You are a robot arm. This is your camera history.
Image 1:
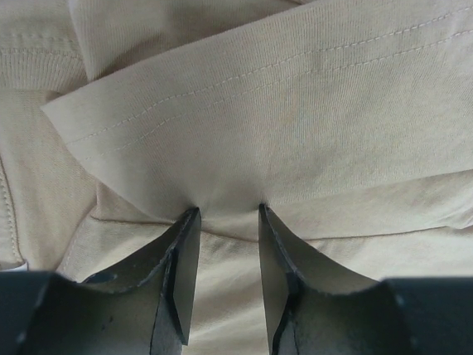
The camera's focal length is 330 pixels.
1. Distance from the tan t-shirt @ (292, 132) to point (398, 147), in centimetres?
5cm
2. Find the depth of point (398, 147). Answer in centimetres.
14cm
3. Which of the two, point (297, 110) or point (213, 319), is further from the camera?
Point (213, 319)
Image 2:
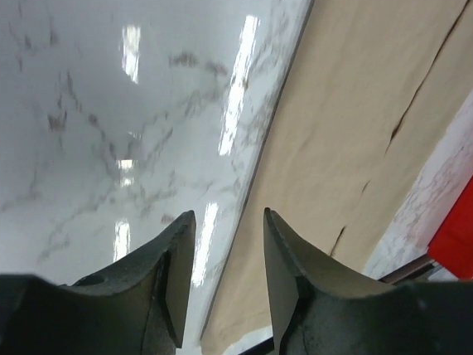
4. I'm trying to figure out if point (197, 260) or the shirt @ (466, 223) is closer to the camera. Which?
Point (197, 260)
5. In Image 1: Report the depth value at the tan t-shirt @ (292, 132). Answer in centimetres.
13cm
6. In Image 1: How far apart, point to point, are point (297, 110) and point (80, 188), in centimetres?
10cm
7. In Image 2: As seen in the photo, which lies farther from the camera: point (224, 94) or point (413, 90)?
Point (413, 90)
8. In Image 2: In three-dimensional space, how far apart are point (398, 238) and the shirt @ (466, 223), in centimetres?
14cm
